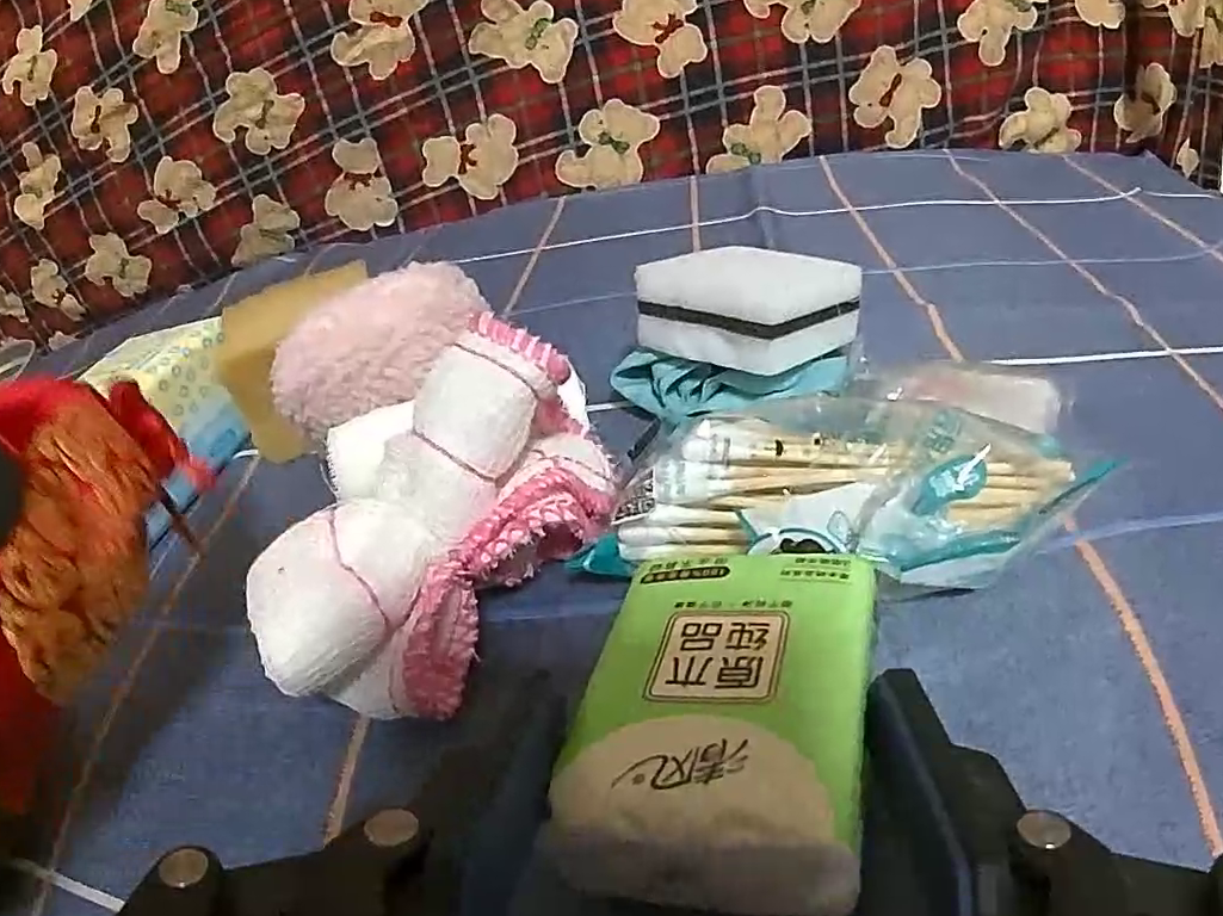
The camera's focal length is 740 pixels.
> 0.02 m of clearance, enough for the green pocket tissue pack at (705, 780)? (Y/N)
N
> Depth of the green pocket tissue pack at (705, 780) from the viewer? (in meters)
0.097
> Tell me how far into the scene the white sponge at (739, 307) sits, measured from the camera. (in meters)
0.208
